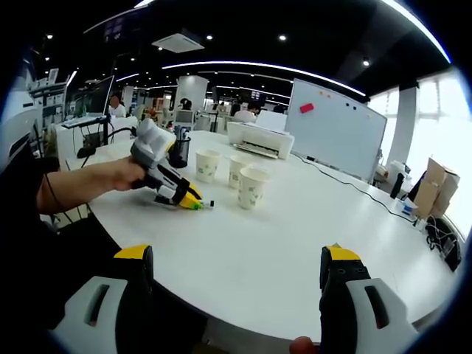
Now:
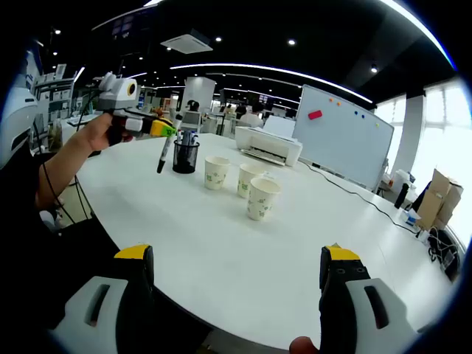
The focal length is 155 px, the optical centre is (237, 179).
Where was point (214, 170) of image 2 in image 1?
[205, 162]
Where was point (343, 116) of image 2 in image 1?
[334, 109]
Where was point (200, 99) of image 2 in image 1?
[193, 98]
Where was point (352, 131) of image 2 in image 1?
[345, 123]
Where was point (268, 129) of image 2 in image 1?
[261, 123]
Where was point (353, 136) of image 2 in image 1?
[346, 127]
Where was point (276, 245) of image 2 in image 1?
[267, 232]
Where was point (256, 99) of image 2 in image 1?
[248, 96]
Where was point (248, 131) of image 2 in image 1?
[241, 126]
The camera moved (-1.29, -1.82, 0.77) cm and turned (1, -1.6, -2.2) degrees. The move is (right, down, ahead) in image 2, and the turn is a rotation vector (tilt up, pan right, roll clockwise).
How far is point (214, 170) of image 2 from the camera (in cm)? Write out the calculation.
Same point in image 1: (205, 162)
Lens distortion: small
With the camera's turn undone = (205, 162) rotated by (-1, 1.6, 2.2) degrees = (210, 164)
Disparity in y = 164 − 170 = -6 px, too small to triangulate
Estimated depth ≈ 41.2 cm
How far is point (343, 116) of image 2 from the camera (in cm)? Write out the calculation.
Same point in image 1: (334, 109)
Lens distortion: too large to triangulate
Estimated depth ≈ 93.8 cm
